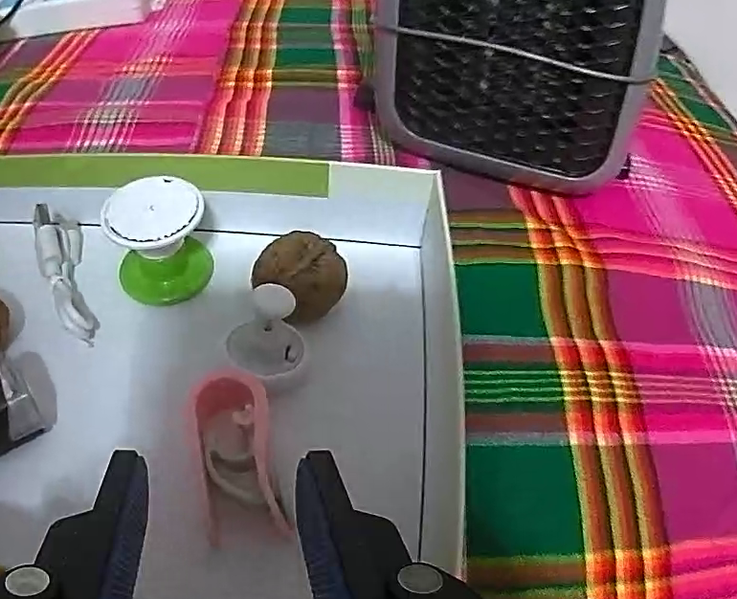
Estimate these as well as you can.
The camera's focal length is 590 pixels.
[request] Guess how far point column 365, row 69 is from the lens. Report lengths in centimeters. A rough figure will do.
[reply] 33
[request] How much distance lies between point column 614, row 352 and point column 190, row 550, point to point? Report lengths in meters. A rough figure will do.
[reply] 0.15
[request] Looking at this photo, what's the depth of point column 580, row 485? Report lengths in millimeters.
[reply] 164
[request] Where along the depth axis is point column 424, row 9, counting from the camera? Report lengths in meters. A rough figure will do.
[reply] 0.21
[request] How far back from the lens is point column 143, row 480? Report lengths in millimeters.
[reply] 108
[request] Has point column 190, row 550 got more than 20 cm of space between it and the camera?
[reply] nope
